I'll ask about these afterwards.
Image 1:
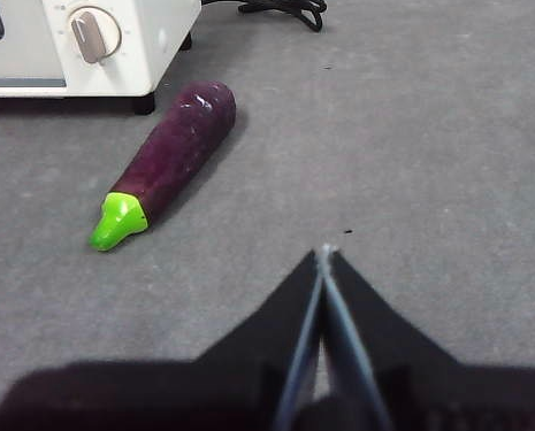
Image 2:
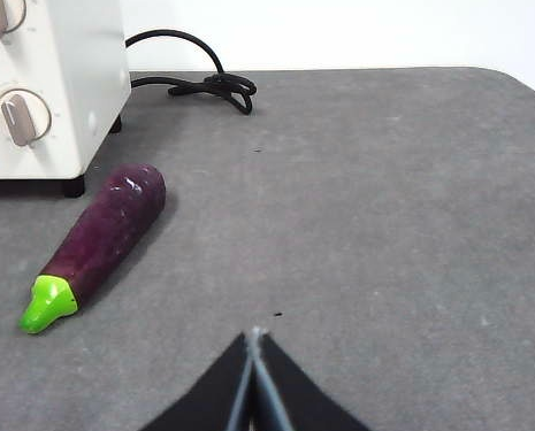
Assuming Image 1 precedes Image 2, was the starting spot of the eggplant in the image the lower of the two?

no

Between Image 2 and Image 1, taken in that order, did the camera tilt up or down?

down

